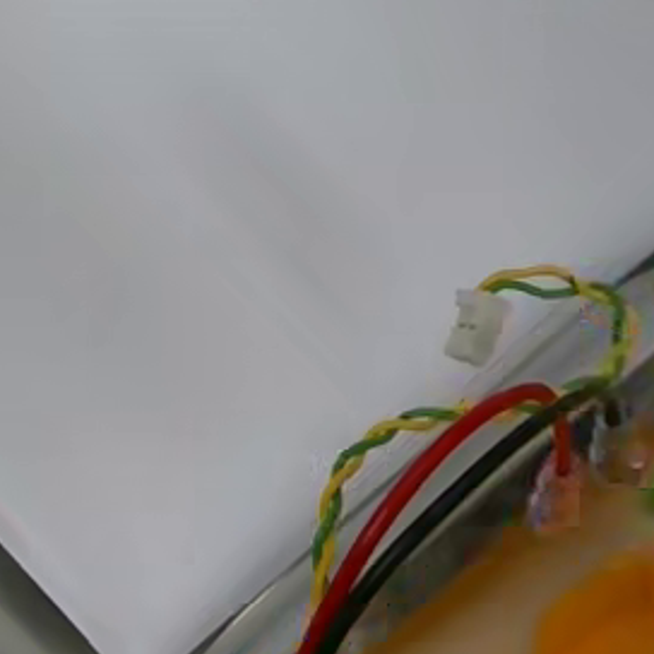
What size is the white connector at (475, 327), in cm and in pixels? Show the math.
True size ≈ 1.5 cm
Edge pixels: (466, 361), (485, 294)
Size in the image = √((485 − 466)² + (361 − 294)²) = 70 px
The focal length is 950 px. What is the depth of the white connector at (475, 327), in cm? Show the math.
Distance from the camera = focal length × true size / size in the image = 950 × 1.5 / 70 = 20.4 cm
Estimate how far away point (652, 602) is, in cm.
21.6
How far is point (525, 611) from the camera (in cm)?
23.4
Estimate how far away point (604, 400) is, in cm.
18.6
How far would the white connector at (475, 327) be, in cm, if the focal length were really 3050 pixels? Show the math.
Distance from the camera = focal length × true size / size in the image = 3050 × 1.5 / 70 = 65.4 cm
